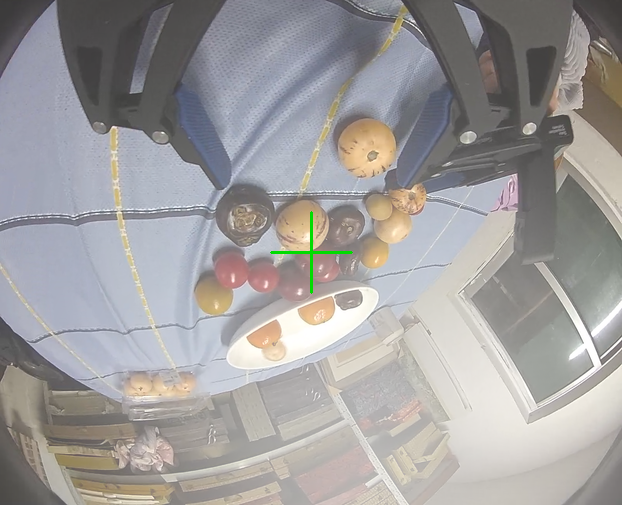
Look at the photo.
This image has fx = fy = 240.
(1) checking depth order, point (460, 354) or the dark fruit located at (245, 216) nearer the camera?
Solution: The dark fruit located at (245, 216).
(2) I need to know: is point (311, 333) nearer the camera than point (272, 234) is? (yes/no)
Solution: No.
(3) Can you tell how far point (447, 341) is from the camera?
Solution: 134.8 centimetres.
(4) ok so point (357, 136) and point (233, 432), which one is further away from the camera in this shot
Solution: Point (233, 432).
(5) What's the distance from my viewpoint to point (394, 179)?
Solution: 19.2 centimetres.
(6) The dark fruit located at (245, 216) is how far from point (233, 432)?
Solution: 149.7 centimetres.
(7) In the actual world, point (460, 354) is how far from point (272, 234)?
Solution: 161.2 centimetres.
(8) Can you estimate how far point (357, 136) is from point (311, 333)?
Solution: 38.0 centimetres.
